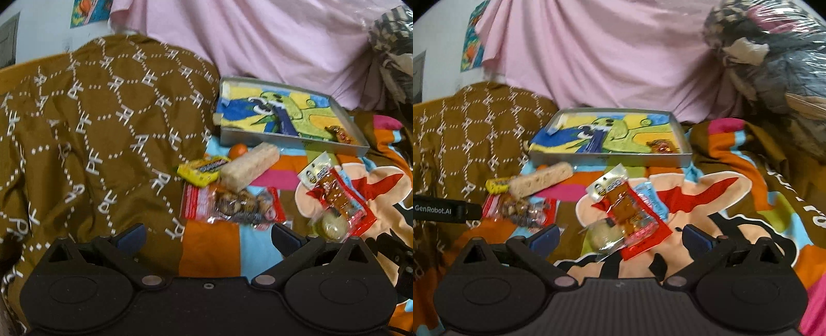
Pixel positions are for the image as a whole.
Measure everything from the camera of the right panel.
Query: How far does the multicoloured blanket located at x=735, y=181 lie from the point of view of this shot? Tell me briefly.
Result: Estimated at 29.8 centimeters.
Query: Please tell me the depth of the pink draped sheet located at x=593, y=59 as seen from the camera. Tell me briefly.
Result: 52.2 centimeters.
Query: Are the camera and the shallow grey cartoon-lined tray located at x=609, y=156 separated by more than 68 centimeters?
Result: Nope.
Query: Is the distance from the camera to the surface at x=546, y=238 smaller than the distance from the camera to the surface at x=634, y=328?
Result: Nope.
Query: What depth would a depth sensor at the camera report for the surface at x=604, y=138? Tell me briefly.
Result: Close to 46.2 centimeters.
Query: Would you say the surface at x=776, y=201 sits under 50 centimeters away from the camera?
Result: Yep.
